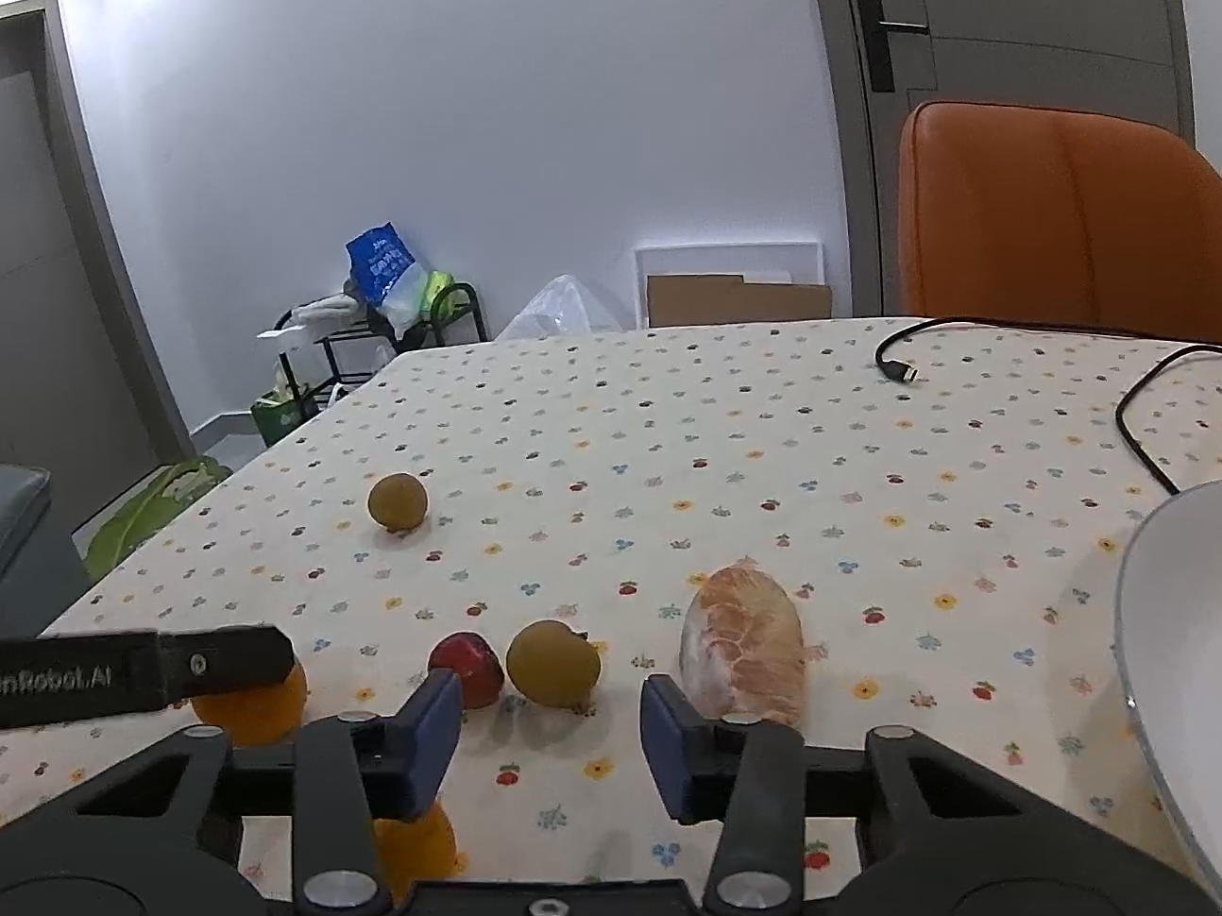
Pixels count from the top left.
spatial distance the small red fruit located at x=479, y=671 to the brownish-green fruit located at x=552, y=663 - 2 centimeters.
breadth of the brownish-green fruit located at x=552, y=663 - 3 centimeters.
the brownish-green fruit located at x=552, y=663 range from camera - 21 centimeters.
